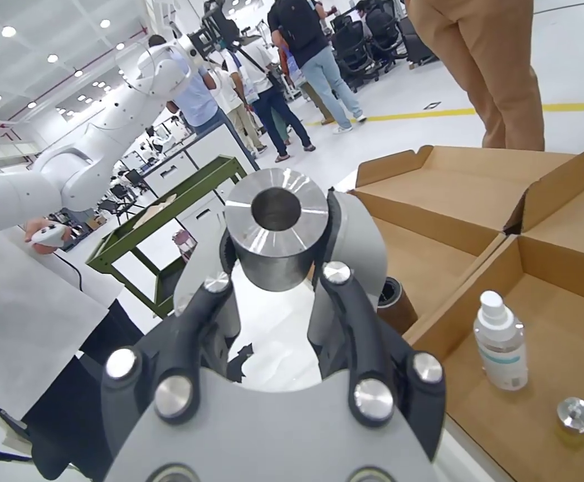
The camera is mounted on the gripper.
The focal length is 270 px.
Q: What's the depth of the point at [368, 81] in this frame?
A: 415.2 cm.
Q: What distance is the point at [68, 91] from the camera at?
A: 524.0 cm.
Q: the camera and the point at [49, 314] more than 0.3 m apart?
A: Yes.
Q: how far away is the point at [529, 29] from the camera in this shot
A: 77.8 cm.
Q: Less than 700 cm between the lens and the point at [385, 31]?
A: Yes.
